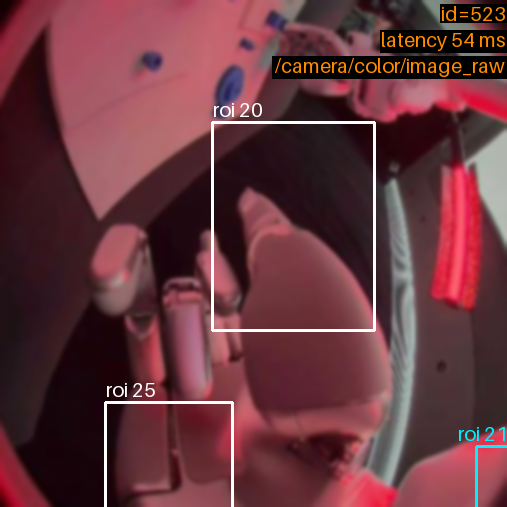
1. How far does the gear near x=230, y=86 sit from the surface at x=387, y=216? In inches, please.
96.3
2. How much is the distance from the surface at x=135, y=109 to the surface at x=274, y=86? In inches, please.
16.4
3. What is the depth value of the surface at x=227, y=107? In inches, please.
10.9
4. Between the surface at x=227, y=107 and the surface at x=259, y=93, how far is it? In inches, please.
5.3
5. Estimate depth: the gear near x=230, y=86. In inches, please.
8.4
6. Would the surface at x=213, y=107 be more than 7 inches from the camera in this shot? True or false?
true
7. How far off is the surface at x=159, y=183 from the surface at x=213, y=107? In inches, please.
5.5
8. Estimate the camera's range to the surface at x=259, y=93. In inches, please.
13.7
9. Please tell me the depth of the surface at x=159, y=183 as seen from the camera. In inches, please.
10.1
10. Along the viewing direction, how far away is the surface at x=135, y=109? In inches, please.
4.7
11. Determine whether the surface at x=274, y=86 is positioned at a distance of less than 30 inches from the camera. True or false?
true
